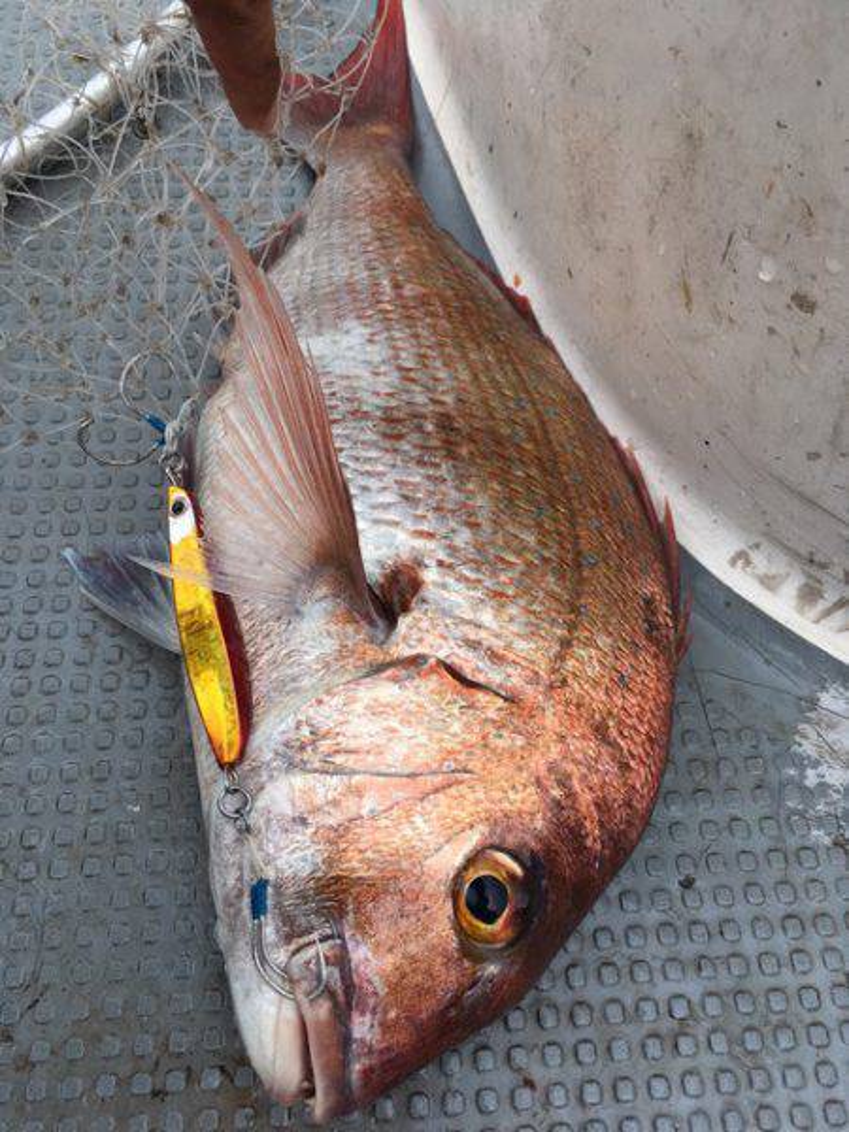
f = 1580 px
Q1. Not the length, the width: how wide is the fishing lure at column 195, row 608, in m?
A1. 0.017 m

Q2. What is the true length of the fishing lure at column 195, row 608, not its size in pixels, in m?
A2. 0.155 m

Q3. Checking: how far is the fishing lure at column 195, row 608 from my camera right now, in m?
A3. 0.518 m

